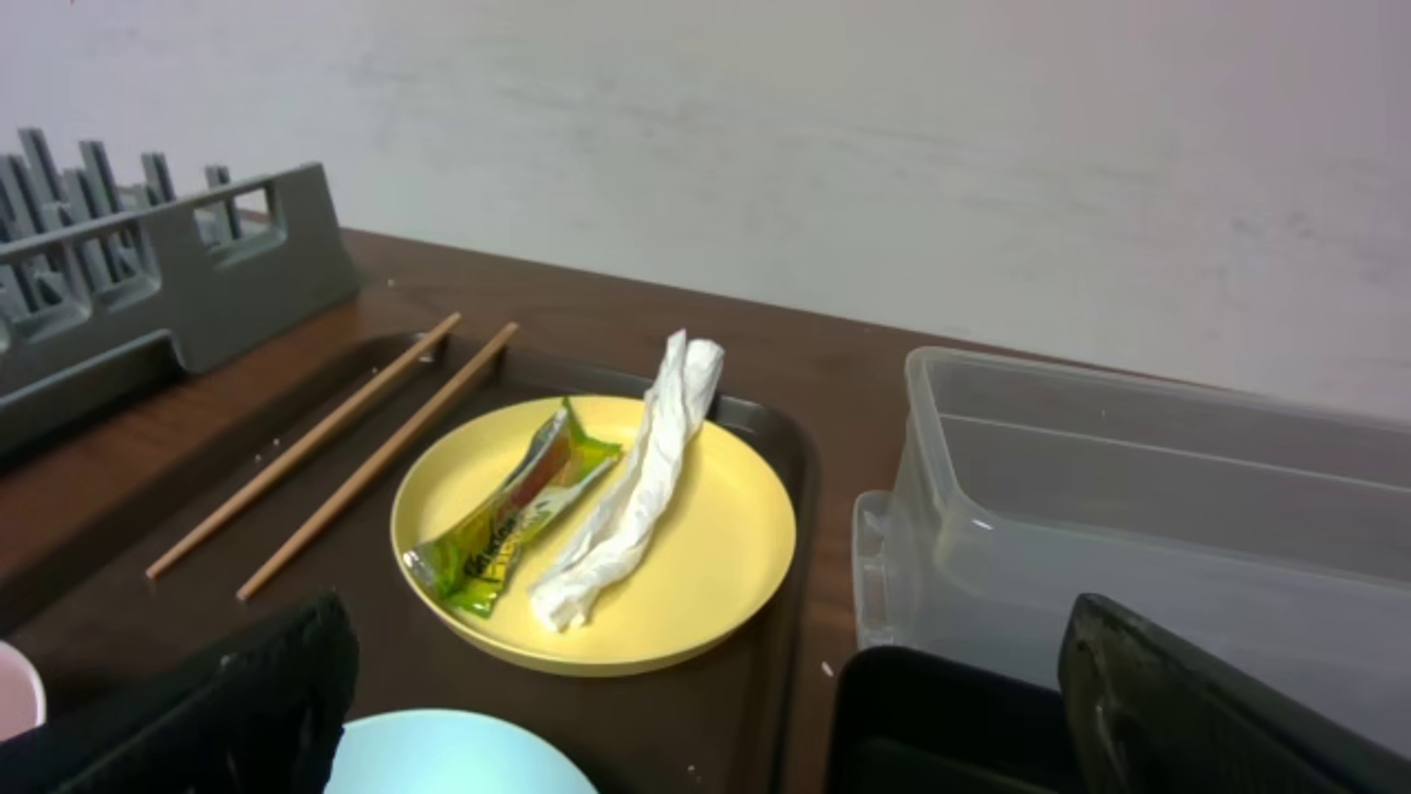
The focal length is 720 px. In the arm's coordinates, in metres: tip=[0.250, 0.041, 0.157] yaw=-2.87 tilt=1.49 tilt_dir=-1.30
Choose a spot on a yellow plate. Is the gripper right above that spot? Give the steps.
Yellow plate: at (708, 576)
Spot straight below the gripper: below the picture
Gap right in the picture ≈ 0.014 m
Gap up in the picture ≈ 0.179 m
Picture right, in the arm's axes = (cos(yaw), sin(yaw)) = (cos(-2.87), sin(-2.87)) = (-0.963, -0.268)
Picture up, in the arm's axes = (-sin(yaw), cos(yaw)) = (0.268, -0.963)
Move = gap right × picture right + gap up × picture up = 0.014 × (-0.963, -0.268) + 0.179 × (0.268, -0.963) = (0.034, -0.176) m
New position = tip + move = (0.250, 0.041) + (0.034, -0.176) = (0.284, -0.135) m
Length of the move = √(0.034² + (-0.176)²) = 0.179 m
Lined up (within 0.02 m)? 0.179 ≥ 0.02, so no
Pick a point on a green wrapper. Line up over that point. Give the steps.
Green wrapper: at (464, 563)
Spot straight below the gripper: below the picture
Gap right in the picture ≈ -0.090 m
Gap up in the picture ≈ 0.161 m
Picture right, in the arm's axes = (cos(yaw), sin(yaw)) = (cos(-2.87), sin(-2.87)) = (-0.963, -0.268)
Picture up, in the arm's axes = (-sin(yaw), cos(yaw)) = (0.268, -0.963)
Move = gap right × picture right + gap up × picture up = -0.090 × (-0.963, -0.268) + 0.161 × (0.268, -0.963) = (0.130, -0.131) m
New position = tip + move = (0.250, 0.041) + (0.130, -0.131) = (0.380, -0.090) m
Length of the move = √(0.130² + (-0.131)²) = 0.185 m
Lined up already (within 0.02 m)? 0.185 ≥ 0.02, so no
